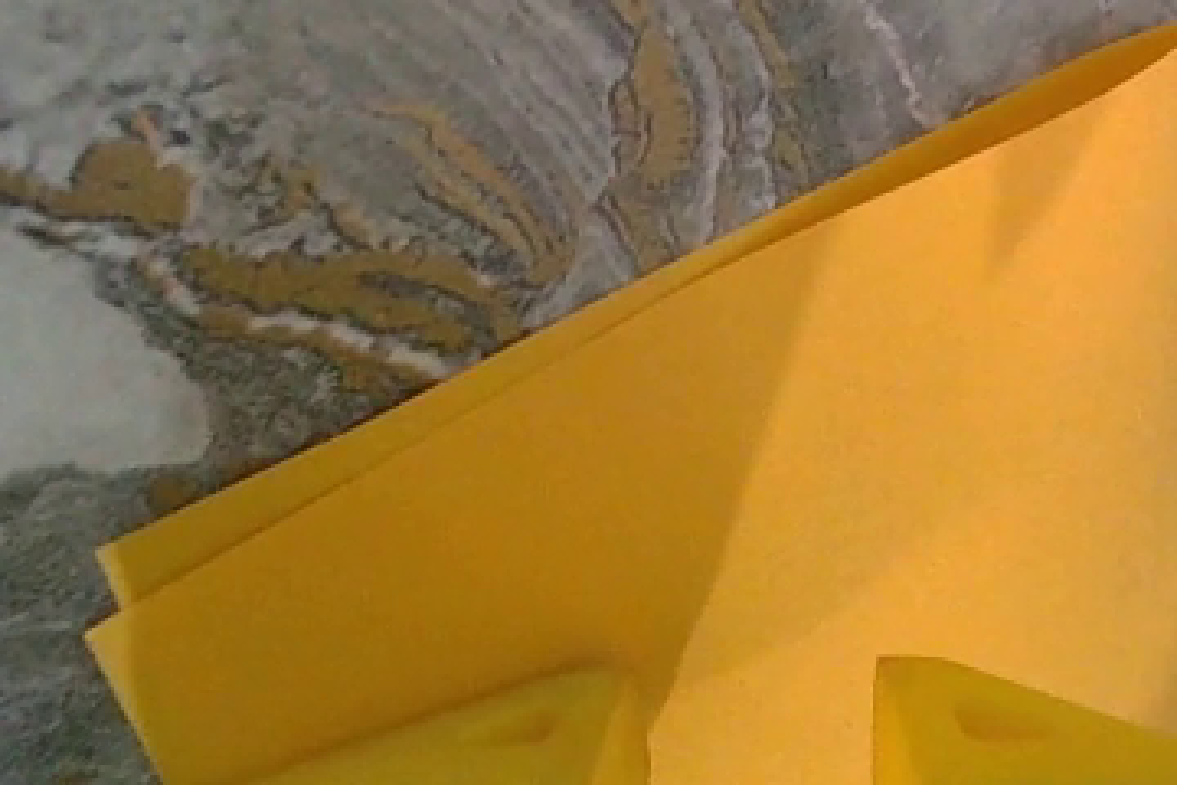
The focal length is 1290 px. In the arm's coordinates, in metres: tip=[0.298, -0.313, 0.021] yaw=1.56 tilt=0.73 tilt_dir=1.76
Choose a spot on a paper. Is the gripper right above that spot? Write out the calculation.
Paper: pixel (975, 413)
Spot straight below the gripper: (706, 703)
Error right in the image ≈ 0.029 m
Error up in the image ≈ 0.015 m
Image right, in the arm's axes = (cos(yaw), sin(yaw)) = (cos(1.56), sin(1.56)) = (0.011, 1.000)
Image up, in the arm's axes = (-sin(yaw), cos(yaw)) = (-1.000, 0.011)
Move = error right × image right + error up × image up = 0.029 × (0.011, 1.000) + 0.015 × (-1.000, 0.011) = (-0.015, 0.029) m
Goal = tip + move = (0.298, -0.313) + (-0.015, 0.029) = (0.283, -0.284) m
Distance to move = √((-0.015)² + 0.029²) = 0.033 m
Lined up (within 0.02 m)? 0.033 ≥ 0.02, so no
